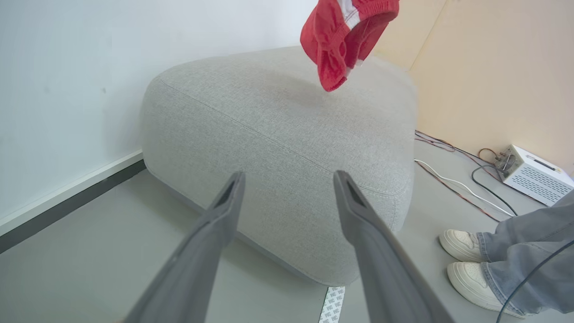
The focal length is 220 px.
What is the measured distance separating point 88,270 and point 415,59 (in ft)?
4.764

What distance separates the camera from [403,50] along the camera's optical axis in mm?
1126

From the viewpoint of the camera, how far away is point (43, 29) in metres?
0.299

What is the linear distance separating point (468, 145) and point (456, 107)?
233 millimetres

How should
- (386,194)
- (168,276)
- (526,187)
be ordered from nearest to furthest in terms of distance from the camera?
(168,276)
(386,194)
(526,187)

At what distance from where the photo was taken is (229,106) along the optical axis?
1.228 feet

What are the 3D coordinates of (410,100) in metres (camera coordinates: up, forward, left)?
(0.175, 0.632, -0.353)

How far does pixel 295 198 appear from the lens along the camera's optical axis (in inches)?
13.43

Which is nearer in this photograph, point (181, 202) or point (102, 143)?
point (102, 143)

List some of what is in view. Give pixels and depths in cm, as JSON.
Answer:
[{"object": "seat", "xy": [277, 134], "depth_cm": 35.3}, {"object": "clothing", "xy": [341, 34], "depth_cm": 29.1}, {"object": "white box", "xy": [532, 173], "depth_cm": 98.8}]

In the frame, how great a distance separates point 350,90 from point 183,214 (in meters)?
0.488

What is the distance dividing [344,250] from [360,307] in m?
0.243

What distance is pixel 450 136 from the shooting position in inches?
47.71

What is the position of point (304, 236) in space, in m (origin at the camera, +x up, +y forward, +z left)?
(-0.120, 0.360, -0.027)

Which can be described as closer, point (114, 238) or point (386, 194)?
point (386, 194)

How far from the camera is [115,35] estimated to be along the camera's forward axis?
0.397m

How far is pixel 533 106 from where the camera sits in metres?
0.985

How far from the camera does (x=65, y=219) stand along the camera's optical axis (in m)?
0.456
